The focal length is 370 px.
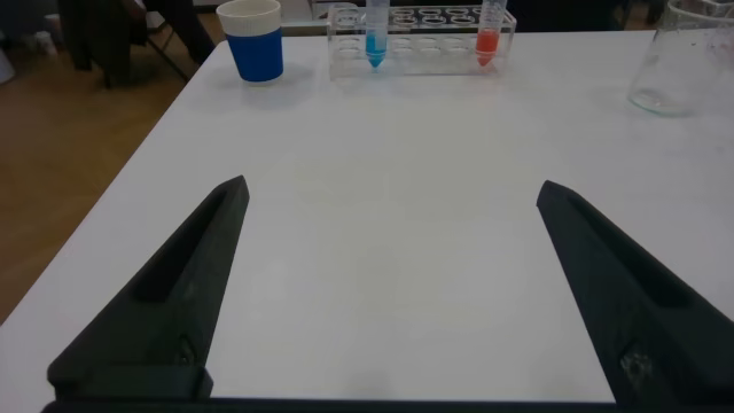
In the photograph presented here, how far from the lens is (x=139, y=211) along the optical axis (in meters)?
0.327

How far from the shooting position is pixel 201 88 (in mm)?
491

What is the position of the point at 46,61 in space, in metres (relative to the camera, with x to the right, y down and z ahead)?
(-2.028, -0.928, 2.370)

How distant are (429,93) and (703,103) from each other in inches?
12.94

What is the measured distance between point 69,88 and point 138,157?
2.311 meters

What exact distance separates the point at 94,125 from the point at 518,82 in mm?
2012

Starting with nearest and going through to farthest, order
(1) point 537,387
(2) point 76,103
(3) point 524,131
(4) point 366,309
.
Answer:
(1) point 537,387, (4) point 366,309, (3) point 524,131, (2) point 76,103

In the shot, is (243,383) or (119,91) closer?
(243,383)

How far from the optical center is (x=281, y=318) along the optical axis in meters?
0.250

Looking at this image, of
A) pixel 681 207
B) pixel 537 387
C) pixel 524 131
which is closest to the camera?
pixel 537 387

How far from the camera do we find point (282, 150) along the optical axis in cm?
38.9

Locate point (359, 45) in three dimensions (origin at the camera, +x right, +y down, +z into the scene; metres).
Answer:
(-0.001, -0.224, 0.519)

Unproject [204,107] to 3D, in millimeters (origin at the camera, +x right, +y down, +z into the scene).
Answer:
(-192, -121, 456)

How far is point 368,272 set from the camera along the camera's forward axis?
277 mm

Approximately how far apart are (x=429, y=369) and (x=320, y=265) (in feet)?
0.351

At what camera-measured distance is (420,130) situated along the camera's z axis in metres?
0.414

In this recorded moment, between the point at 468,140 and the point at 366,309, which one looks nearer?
the point at 366,309

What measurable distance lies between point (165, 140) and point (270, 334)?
0.899 feet

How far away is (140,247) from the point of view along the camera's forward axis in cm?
29.8

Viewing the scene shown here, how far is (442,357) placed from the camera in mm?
230

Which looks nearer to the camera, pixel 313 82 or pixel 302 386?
pixel 302 386

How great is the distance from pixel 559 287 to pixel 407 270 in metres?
0.108

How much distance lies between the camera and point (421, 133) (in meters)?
0.408
